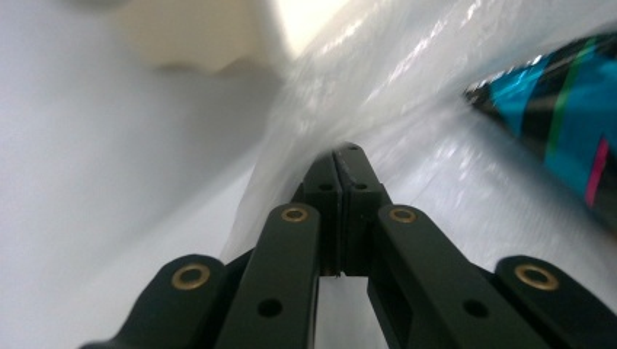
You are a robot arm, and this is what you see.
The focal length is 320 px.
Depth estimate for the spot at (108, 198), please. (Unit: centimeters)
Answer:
Roughly 10.3 cm
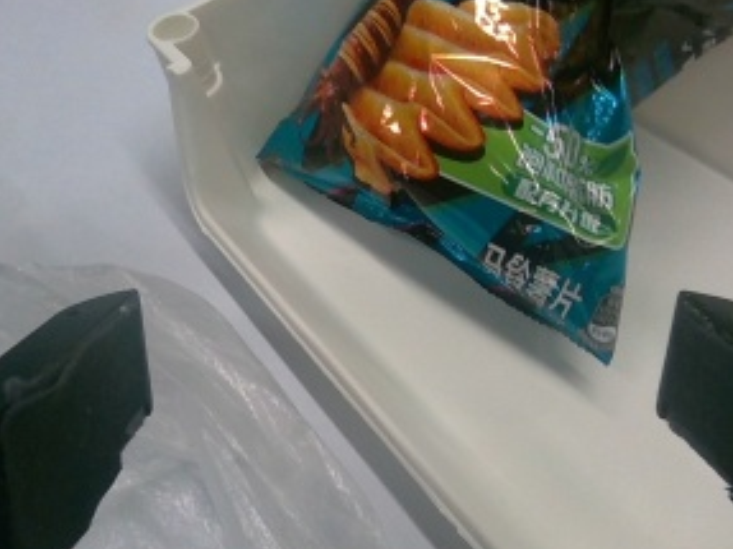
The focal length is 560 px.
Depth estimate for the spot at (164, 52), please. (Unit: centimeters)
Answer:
Roughly 19.1 cm
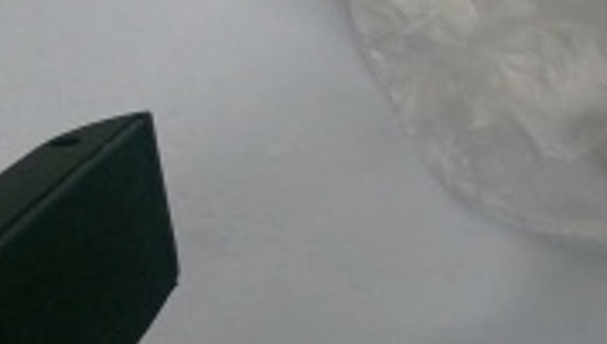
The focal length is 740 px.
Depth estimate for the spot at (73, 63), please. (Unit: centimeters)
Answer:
Roughly 21.0 cm
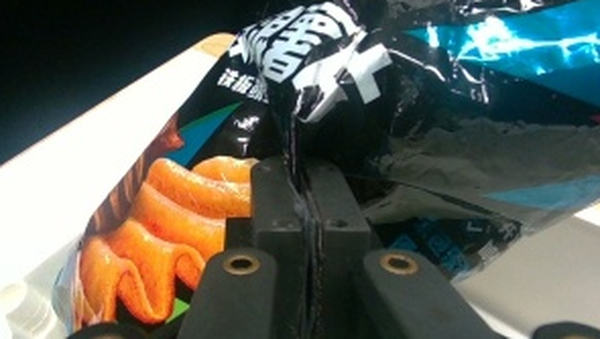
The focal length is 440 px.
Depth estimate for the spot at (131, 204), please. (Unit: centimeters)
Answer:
Roughly 11.3 cm
